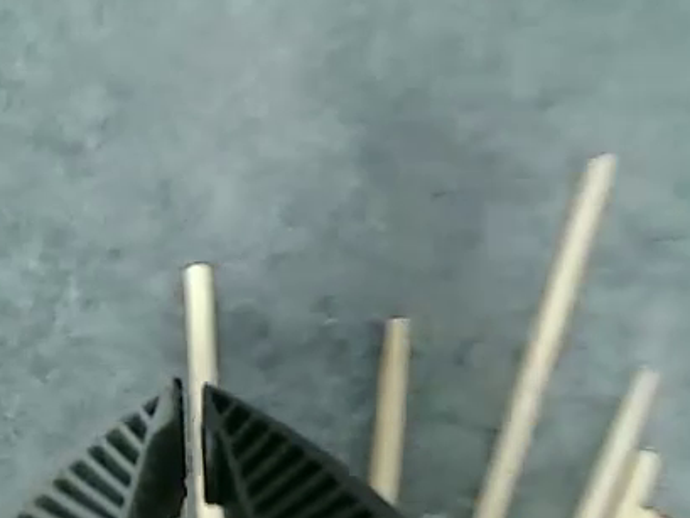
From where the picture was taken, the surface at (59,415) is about 0.175 m away.
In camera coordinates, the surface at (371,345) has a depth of 0.206 m.
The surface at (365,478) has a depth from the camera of 0.197 m.
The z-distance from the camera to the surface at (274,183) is 0.210 m.
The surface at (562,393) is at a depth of 0.220 m.
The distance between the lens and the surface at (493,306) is 0.221 m.
